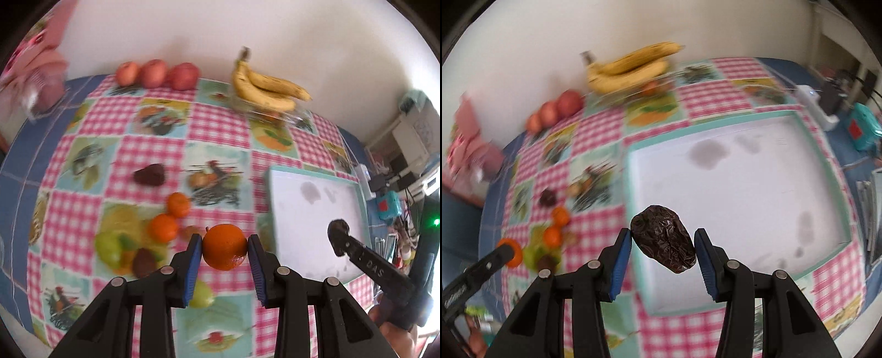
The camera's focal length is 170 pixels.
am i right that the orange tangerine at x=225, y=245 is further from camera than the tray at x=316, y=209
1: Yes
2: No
2

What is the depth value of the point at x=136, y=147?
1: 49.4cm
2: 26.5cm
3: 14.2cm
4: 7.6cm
2

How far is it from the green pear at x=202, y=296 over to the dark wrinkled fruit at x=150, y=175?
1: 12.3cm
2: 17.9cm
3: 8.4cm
2

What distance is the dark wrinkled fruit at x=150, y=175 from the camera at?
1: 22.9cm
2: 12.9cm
1

